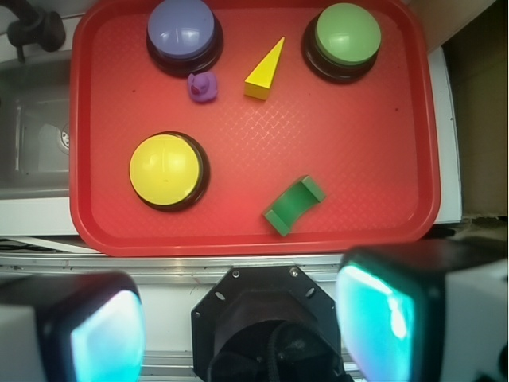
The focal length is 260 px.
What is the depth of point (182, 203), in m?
0.271
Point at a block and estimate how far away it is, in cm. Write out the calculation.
Pixel: (292, 205)
Endpoints: (273, 225), (315, 183)
Apparent size = sqrt((315 - 273)^2 + (225 - 183)^2) = 59 px
True size: about 6.0 cm
Depth = focal length * true size / apparent size = 260 * 6.0 / 59 = 26.4 cm
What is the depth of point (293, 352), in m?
0.188
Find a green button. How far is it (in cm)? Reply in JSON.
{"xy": [347, 34], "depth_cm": 26.8}
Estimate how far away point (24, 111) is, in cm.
29.5
